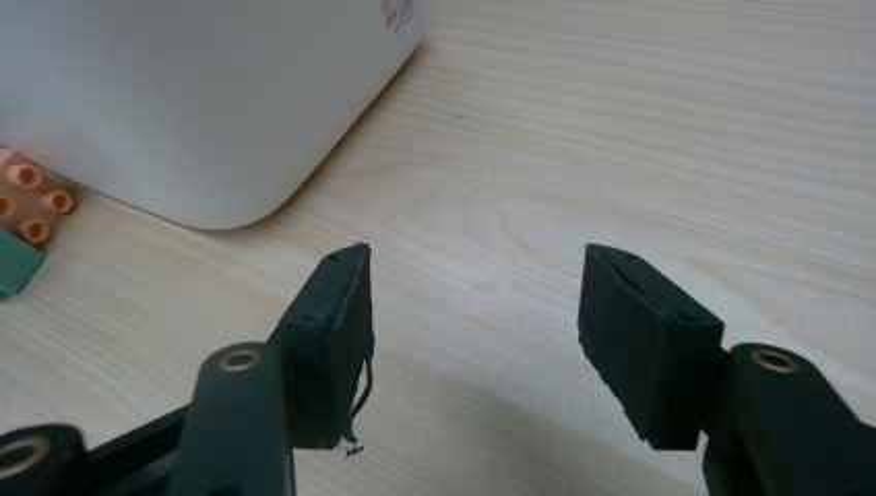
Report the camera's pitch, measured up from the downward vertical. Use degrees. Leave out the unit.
34
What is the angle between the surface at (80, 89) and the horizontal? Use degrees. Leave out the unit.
90
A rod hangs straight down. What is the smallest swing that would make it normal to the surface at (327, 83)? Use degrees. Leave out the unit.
88
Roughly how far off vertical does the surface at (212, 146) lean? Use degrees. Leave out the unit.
2
